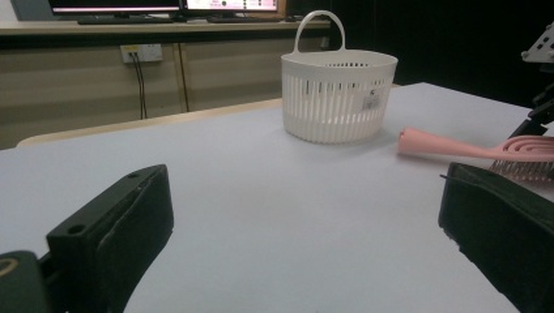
Question: Width across the basket near x=336, y=98, please. In millimetres, please.
Answer: 138

Question: How far into the scene is the basket near x=336, y=98, counting from the camera, in millimetres?
Answer: 337

Question: From where this photo was taken, how far away is the brush near x=456, y=144, in millimetres?
Answer: 312

